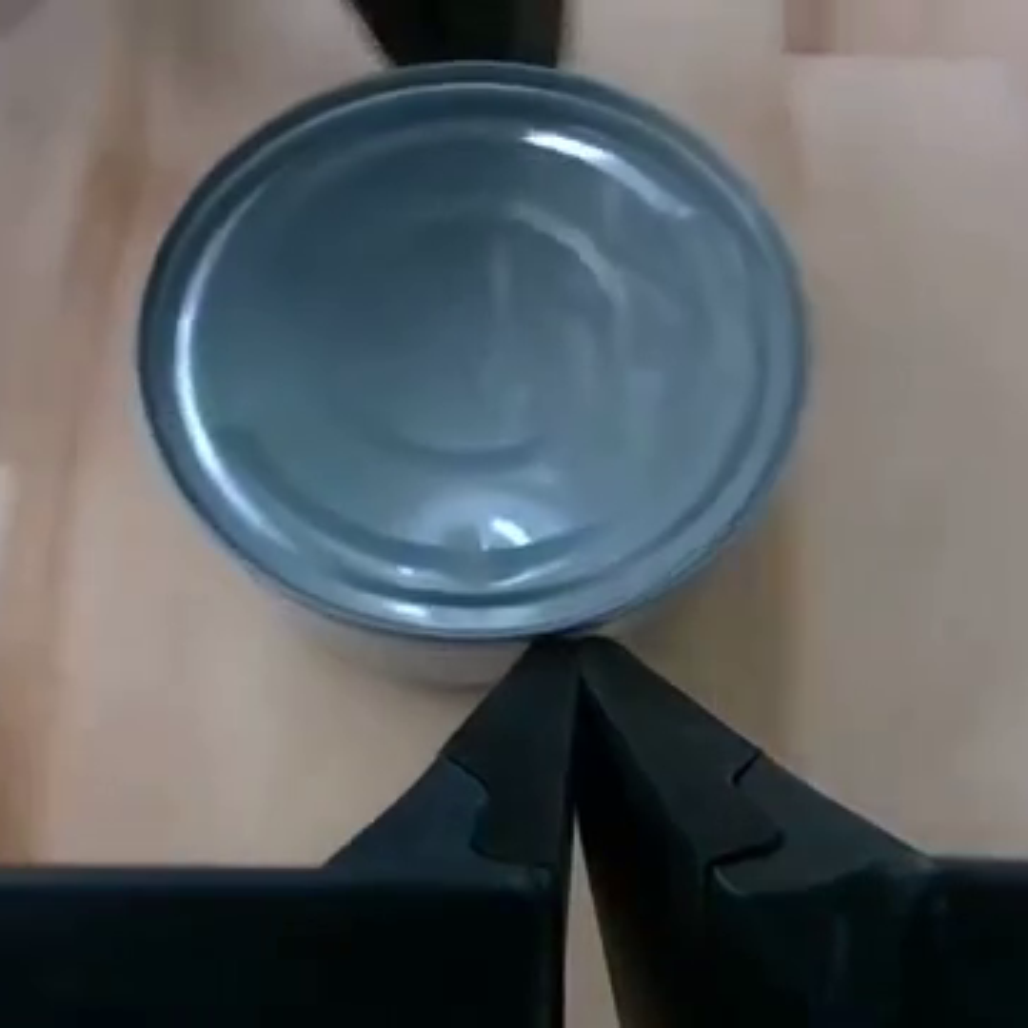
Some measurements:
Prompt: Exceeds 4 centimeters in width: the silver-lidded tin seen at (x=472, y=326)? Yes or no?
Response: Yes.

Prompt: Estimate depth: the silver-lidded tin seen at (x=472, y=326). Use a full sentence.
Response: The z-distance from the camera to the silver-lidded tin seen at (x=472, y=326) is 0.128 meters.

